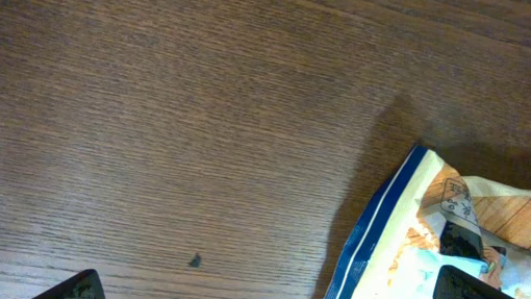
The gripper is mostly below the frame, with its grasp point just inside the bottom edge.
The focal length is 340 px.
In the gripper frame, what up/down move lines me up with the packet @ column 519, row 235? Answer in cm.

Move 2.6 cm down.

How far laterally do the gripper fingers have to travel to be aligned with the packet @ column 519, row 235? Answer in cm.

About 11.7 cm right.

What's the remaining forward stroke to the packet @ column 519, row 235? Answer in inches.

Estimated 2.2 in.

